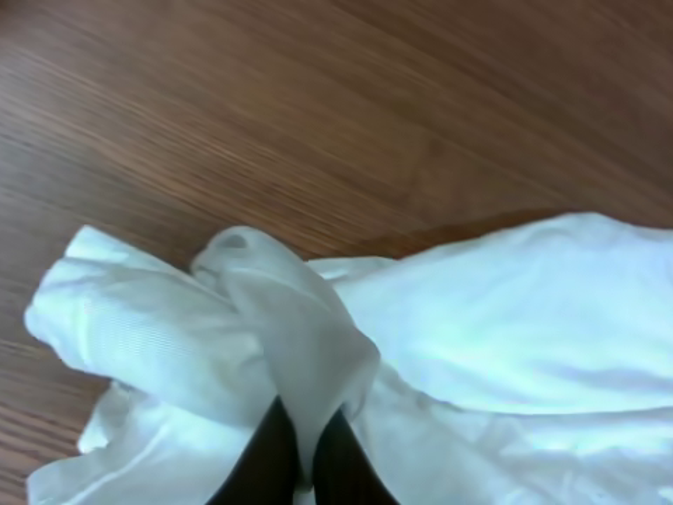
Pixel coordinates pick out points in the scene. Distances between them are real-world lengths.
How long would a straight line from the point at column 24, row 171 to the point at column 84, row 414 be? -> That's roughly 12 cm.
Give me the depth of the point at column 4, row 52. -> 20 cm, roughly.
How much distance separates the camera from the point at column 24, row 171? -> The point at column 24, row 171 sits about 21 cm away.
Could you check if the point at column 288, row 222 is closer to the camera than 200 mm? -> no
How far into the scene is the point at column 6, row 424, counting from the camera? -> Around 20 cm.
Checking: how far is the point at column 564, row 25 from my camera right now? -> It's roughly 32 cm from the lens.
